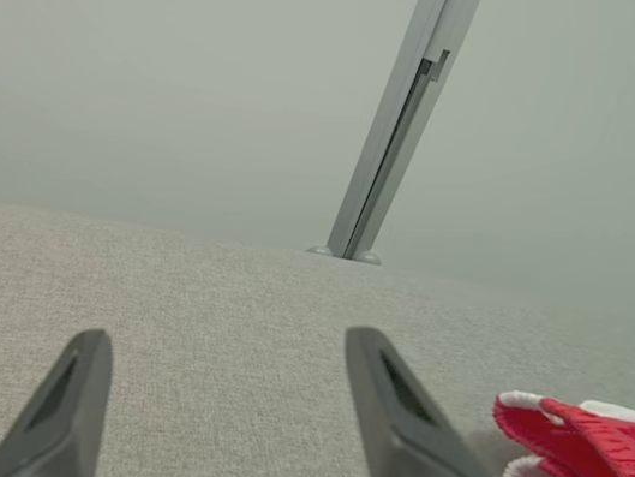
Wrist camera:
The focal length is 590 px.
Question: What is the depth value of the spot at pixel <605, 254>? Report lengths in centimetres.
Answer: I'd estimate 88.0 cm.

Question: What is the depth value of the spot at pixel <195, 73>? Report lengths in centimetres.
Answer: I'd estimate 63.3 cm.

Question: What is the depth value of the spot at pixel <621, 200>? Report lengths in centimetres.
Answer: I'd estimate 83.9 cm.

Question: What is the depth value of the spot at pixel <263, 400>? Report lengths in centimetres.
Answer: I'd estimate 27.0 cm.

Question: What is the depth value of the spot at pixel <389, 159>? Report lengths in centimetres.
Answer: I'd estimate 74.7 cm.

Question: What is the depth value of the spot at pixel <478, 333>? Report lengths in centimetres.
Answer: I'd estimate 40.5 cm.

